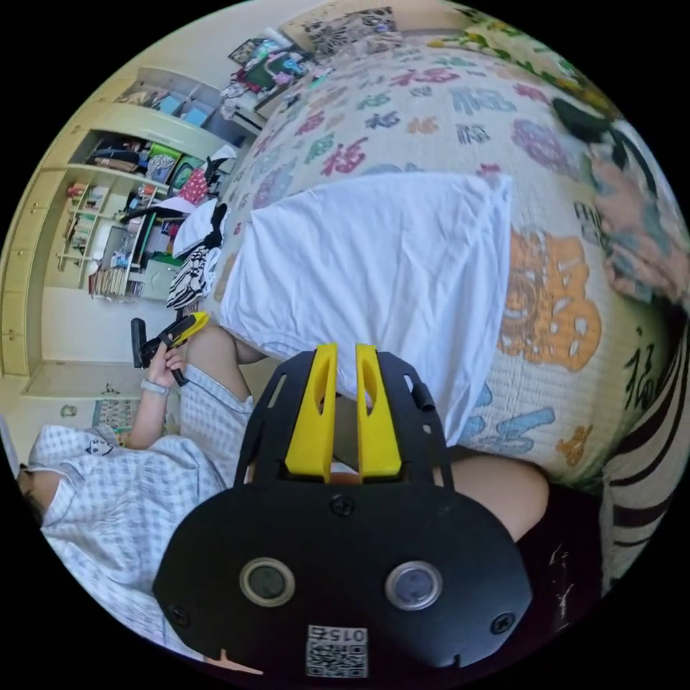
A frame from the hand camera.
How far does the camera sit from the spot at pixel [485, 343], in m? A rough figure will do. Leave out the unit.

0.20

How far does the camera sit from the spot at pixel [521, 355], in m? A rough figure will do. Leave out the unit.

0.18

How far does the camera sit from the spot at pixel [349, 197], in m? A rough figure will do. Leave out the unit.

0.31

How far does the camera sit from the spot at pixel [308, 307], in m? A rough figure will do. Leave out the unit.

0.35

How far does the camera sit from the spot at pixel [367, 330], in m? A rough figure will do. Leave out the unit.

0.29

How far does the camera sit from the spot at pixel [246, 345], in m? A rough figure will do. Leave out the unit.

0.59

